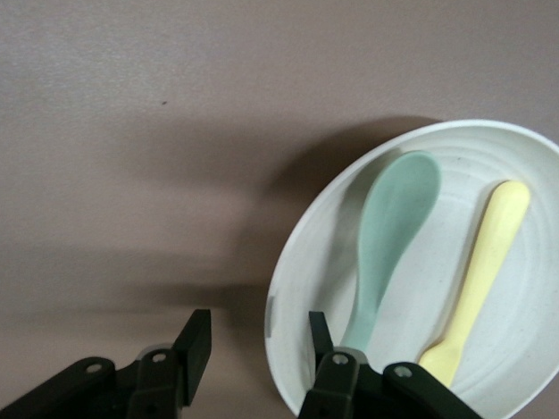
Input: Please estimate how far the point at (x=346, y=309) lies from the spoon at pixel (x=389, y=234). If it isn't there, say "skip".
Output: It comes to 5.3cm.
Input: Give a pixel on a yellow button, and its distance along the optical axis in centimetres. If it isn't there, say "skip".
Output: skip
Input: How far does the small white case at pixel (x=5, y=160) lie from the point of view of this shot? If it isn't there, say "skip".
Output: skip
